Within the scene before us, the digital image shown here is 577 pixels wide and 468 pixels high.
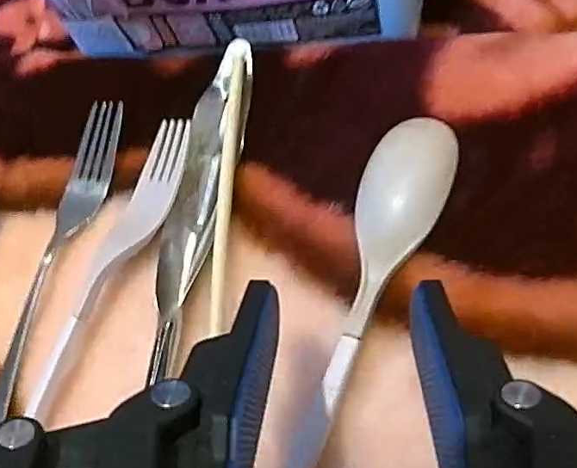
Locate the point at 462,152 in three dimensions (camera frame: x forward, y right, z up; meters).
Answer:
(0.162, 0.056, 0.025)

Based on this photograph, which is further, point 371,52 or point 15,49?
point 15,49

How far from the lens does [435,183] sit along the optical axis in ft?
0.508

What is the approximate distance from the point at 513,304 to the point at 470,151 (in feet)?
0.173

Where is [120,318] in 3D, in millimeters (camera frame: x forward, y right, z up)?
(175, -58, -30)

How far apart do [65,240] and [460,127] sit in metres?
0.155

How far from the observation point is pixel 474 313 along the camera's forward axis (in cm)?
13.8

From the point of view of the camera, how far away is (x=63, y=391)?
0.169m

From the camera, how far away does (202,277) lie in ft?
0.564

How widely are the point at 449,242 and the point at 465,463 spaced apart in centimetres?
8.7

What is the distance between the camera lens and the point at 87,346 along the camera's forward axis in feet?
0.573

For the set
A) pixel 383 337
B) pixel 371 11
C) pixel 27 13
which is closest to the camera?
pixel 383 337

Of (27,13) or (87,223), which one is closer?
(87,223)

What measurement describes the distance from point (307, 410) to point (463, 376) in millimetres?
62

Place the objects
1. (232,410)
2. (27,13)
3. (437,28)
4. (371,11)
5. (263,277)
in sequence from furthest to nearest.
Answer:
(27,13) → (437,28) → (371,11) → (263,277) → (232,410)

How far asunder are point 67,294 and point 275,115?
10.4 centimetres

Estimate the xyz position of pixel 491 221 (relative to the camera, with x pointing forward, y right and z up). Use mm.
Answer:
(148, 59, 3)

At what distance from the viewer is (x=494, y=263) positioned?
14.2 centimetres

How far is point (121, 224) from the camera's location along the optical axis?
189 millimetres

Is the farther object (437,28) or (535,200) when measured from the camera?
(437,28)

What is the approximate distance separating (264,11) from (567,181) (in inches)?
5.15

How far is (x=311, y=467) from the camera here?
0.131 m

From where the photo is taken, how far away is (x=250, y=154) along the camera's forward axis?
0.189 metres
